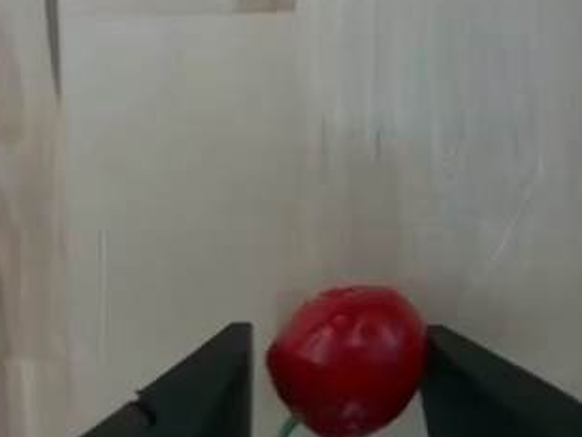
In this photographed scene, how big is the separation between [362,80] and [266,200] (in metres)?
0.03

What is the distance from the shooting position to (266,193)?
0.11 meters

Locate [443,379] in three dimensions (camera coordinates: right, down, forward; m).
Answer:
(0.023, 0.025, 0.092)

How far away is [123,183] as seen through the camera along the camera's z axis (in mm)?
114

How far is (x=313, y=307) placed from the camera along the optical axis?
0.10 metres

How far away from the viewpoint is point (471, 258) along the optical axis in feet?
0.37

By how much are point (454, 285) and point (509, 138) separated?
2.9cm

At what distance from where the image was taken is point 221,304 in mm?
114

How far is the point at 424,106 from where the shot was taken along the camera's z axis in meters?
0.11

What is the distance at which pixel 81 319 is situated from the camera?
4.48 inches

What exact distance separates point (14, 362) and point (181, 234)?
0.04m

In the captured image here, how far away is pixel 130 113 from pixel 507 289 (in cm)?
7.7

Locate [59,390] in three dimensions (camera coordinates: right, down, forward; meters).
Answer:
(-0.044, 0.033, 0.114)

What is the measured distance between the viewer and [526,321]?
112 mm

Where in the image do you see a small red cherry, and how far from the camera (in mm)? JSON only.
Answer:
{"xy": [347, 360], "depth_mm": 95}
